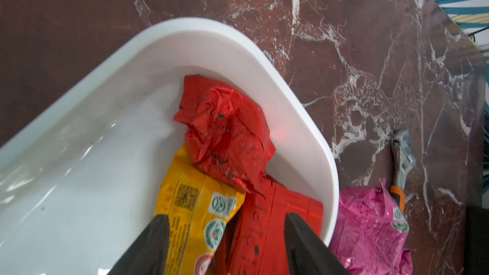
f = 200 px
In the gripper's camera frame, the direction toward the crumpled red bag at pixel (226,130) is up.
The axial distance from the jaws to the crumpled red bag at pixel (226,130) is 5 centimetres.
